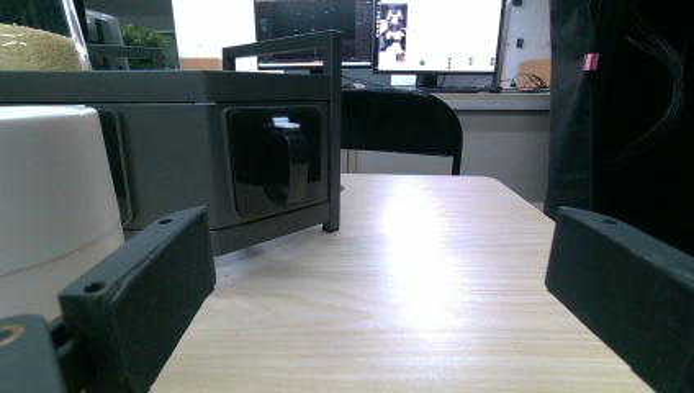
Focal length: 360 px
closer one? point (627, 22) / point (413, 92)
[A] point (627, 22)
[B] point (413, 92)
Answer:
B
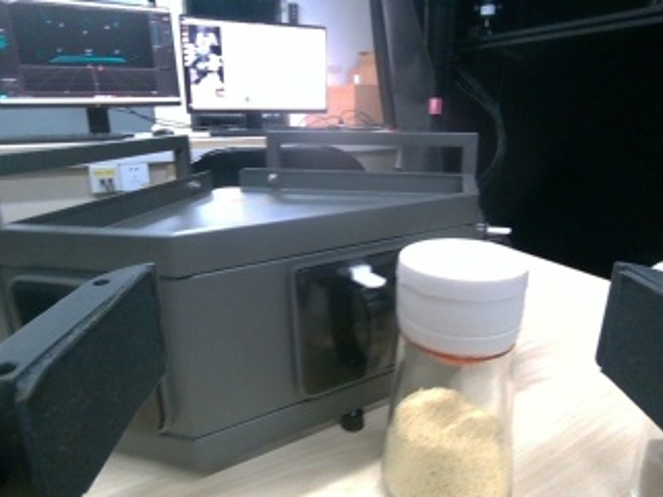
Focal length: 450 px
closer one? point (610, 54) / point (243, 40)
[A] point (610, 54)
[B] point (243, 40)
Answer:
A
